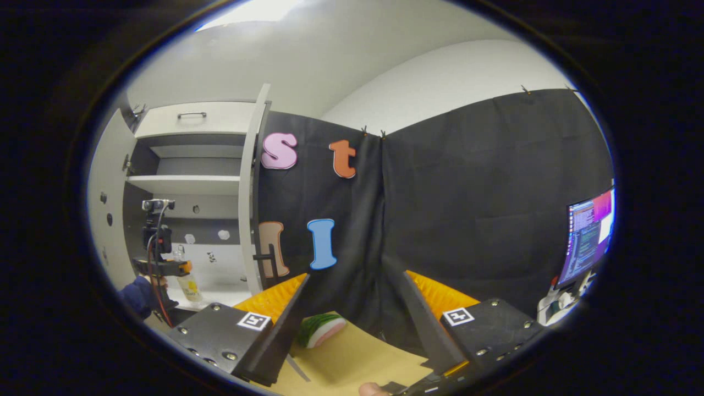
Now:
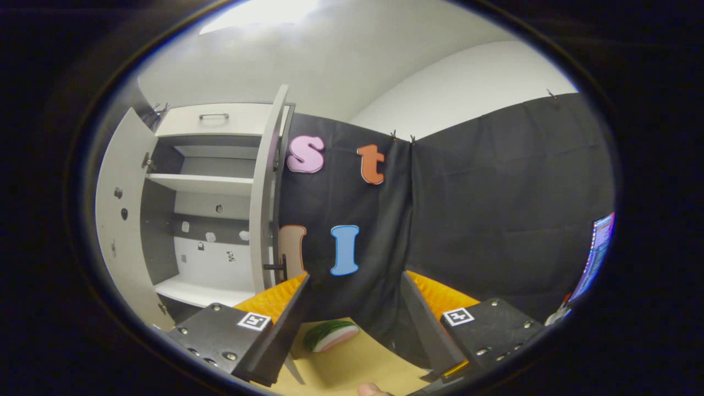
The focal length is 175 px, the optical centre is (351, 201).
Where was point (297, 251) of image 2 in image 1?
[276, 247]
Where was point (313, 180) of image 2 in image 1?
[287, 176]
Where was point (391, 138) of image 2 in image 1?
[362, 133]
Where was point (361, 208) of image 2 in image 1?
[335, 202]
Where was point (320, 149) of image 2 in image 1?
[293, 146]
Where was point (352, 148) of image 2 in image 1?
[324, 144]
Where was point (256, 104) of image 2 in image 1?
[232, 103]
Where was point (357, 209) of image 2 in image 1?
[331, 203]
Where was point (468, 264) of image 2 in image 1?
[443, 250]
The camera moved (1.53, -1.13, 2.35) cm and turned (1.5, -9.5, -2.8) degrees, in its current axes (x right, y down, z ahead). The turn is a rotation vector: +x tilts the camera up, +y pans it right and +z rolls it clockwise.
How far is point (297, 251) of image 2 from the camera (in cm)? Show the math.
Same point in image 1: (276, 247)
Lens distortion: too large to triangulate
Estimated depth ~ 80.6 cm
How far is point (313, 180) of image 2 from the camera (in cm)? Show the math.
Same point in image 1: (287, 176)
Lens distortion: small
Without the rotation = (287, 176) rotated by (-1.5, 9.5, 2.8) degrees = (320, 179)
Shift in x = 320 - 313 = 7 px, too small to triangulate
Estimated depth ~ 85.5 cm
